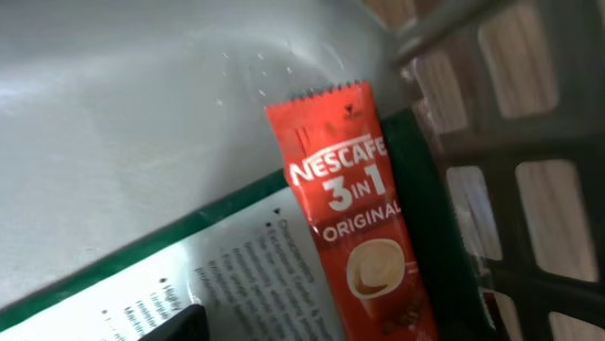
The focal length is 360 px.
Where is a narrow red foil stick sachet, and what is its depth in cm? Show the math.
Position in the image: (325, 123)
Endpoints: (322, 262), (408, 238)
Size in the image = √((408 − 322)² + (262 − 238)²) = 89 px
True size ≈ 2.5 cm
Depth = focal length × true size / size in the image = 360 × 2.5 / 89 = 10.1 cm
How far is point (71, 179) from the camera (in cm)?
8.9
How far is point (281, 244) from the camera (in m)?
0.10
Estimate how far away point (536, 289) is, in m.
0.09
